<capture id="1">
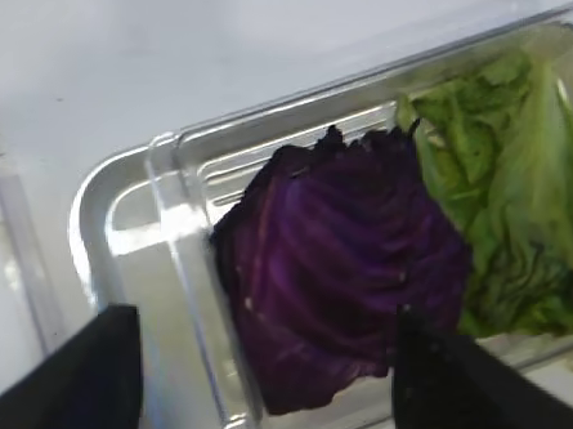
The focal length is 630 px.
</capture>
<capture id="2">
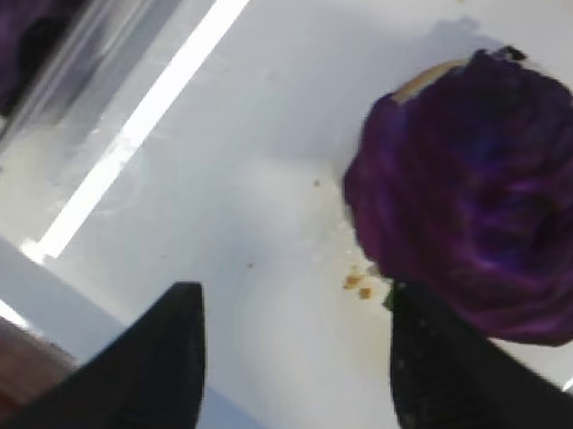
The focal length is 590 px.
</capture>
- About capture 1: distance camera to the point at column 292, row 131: 0.31 meters
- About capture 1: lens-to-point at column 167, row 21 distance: 0.31 meters
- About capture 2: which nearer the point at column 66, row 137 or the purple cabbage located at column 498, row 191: the purple cabbage located at column 498, row 191
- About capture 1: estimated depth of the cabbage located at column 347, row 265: 0.25 meters
